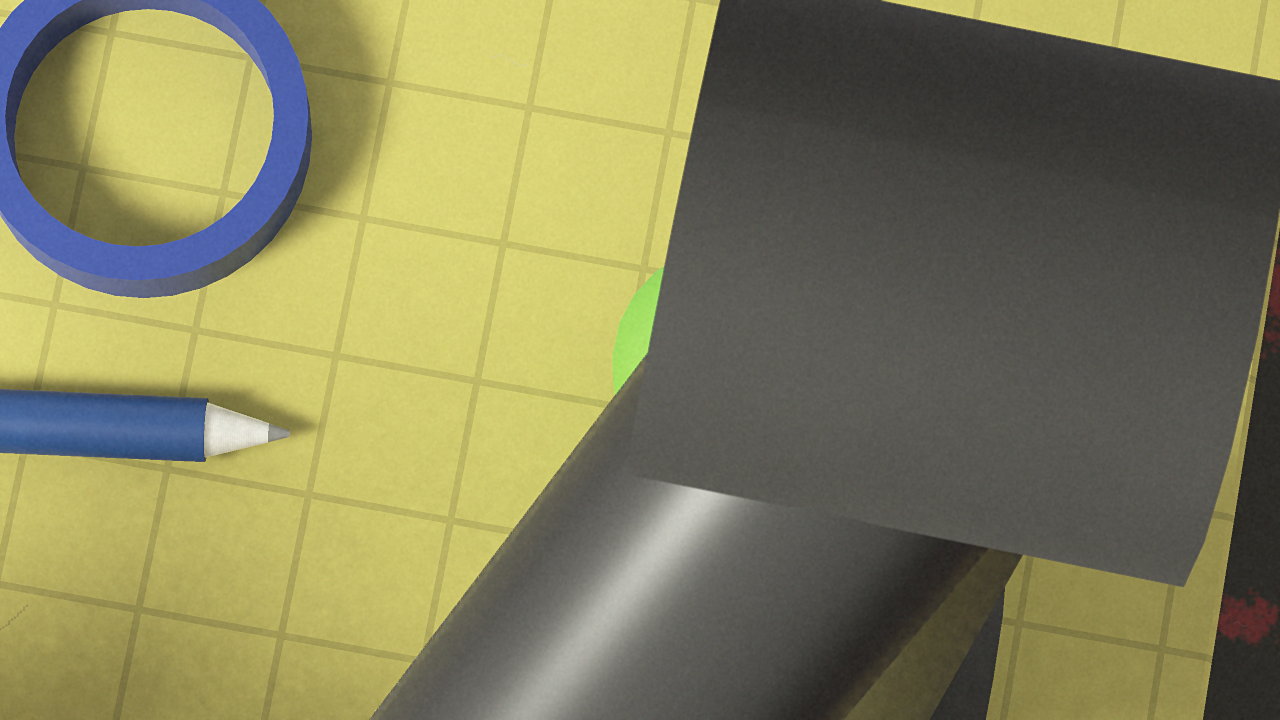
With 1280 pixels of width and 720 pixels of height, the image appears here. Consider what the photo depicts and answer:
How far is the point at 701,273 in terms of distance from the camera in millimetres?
745

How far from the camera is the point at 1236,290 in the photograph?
743 millimetres

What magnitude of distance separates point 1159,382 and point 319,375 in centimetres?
63.2

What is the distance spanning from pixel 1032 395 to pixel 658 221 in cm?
62.1

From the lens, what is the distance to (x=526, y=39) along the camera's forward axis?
1372 mm

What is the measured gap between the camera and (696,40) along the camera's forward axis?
1.373 m

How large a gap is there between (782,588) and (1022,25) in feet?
2.007

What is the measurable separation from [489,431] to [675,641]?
21.87 inches

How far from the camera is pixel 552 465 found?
1.348 metres

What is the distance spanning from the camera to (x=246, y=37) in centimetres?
134.7

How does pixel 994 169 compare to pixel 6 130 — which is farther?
pixel 6 130

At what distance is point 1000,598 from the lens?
1207 millimetres

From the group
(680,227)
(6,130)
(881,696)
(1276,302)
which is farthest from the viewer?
(1276,302)

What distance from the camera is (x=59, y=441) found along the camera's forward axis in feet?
4.364

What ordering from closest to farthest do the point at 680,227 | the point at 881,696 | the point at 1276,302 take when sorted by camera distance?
the point at 680,227 < the point at 881,696 < the point at 1276,302

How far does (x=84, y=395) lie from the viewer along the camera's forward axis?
1.334 meters

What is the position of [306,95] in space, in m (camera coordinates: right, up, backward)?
(-0.095, 0.075, -1.343)

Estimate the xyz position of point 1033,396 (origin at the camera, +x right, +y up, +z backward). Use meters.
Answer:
(0.062, -0.006, -0.746)

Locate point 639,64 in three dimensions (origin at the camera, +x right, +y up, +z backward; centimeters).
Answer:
(0.0, 8.6, -137.1)

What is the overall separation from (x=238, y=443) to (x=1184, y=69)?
602mm

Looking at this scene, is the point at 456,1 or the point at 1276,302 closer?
the point at 456,1

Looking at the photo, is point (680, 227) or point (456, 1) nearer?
point (680, 227)

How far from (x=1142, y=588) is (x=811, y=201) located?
2.026 ft
